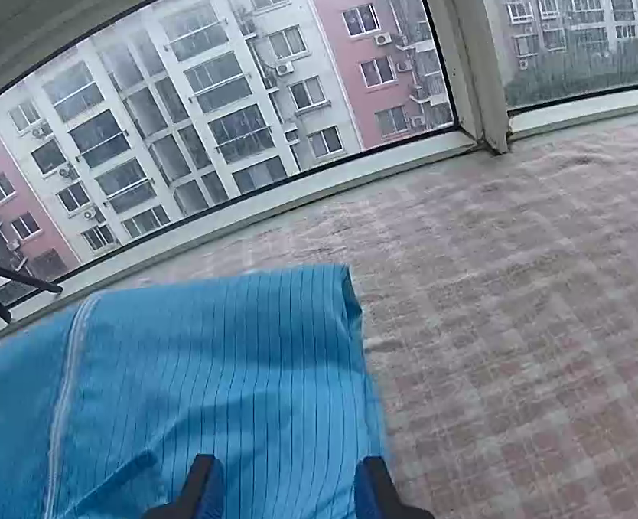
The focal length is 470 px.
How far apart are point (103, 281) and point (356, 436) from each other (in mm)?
596

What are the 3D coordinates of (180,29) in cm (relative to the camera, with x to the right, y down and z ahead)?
(-16.2, -29.3, 52.3)

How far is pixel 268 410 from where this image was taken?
16.2cm

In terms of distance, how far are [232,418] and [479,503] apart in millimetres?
153

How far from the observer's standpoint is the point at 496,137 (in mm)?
564

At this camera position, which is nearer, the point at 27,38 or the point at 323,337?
the point at 323,337

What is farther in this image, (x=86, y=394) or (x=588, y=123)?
(x=588, y=123)

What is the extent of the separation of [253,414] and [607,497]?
19.7cm

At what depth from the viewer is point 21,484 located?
0.158 meters

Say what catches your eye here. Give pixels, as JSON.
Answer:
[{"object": "checked cloth", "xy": [629, 371]}, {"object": "window", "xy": [209, 87]}]

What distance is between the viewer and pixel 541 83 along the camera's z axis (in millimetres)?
606

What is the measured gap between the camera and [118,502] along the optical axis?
0.451 ft

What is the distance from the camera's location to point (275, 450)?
0.149 m

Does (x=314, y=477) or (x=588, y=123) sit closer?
(x=314, y=477)

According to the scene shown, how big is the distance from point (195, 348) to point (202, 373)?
14 millimetres

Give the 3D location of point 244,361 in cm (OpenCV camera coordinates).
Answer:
(-3.0, 4.1, 18.4)

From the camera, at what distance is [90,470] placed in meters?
0.155

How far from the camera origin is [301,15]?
537mm
